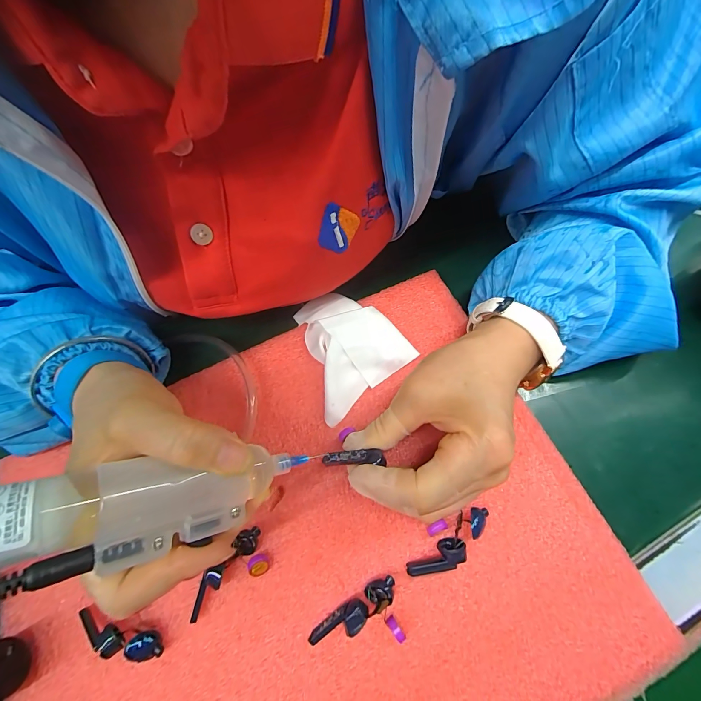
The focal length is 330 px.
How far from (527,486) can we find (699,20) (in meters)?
0.251

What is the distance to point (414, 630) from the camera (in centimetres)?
18.4

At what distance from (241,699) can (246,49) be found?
0.297 meters

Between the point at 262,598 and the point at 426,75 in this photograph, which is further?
the point at 262,598

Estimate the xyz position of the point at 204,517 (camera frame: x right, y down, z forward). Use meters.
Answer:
(-0.062, 0.071, 0.142)

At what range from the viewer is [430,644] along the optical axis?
0.592 ft

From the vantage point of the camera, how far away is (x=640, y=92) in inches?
6.72

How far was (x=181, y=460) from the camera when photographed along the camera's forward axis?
0.132 m

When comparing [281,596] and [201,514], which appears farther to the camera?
[281,596]

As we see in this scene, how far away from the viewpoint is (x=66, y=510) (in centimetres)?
11.6

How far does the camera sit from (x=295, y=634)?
0.186 m

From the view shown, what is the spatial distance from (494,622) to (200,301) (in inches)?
10.00

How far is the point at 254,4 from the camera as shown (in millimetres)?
111

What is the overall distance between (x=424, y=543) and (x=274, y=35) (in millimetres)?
252

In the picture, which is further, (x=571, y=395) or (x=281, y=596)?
(x=571, y=395)

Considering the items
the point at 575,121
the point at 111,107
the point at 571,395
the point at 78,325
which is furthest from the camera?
the point at 571,395

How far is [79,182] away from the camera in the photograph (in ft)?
0.484

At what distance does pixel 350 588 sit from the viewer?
193mm

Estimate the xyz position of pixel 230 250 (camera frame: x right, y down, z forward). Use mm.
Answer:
(-72, -60, 200)

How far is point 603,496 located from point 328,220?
238mm

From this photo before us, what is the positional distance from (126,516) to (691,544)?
30.1cm

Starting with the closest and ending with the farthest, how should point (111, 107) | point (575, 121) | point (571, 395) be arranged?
1. point (111, 107)
2. point (575, 121)
3. point (571, 395)

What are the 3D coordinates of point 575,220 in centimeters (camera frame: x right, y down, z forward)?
(14.8, -8.6, 22.0)
